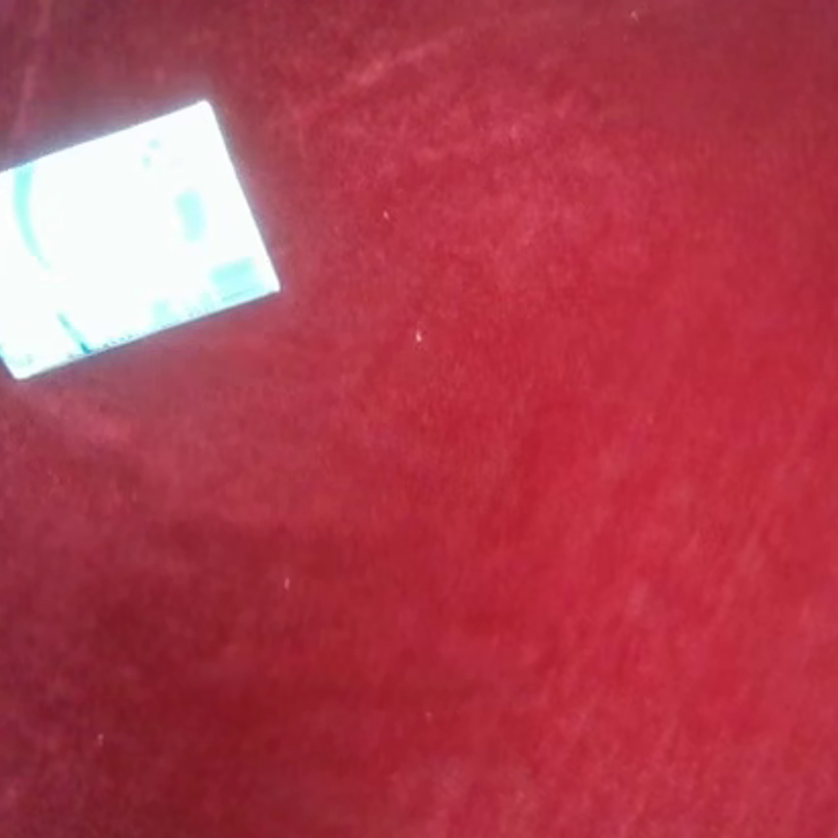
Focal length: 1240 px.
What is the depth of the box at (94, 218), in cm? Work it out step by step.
True size ≈ 7.4 cm
Edges: (70, 147), (137, 341)
Apparent size = √((137 − 70)² + (341 − 147)²) = 205 px
Distance from the camera = focal length × true size / apparent size = 1240 × 7.4 / 205 = 44.8 cm
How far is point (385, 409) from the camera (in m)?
0.472
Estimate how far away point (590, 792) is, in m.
0.403
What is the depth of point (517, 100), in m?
0.537
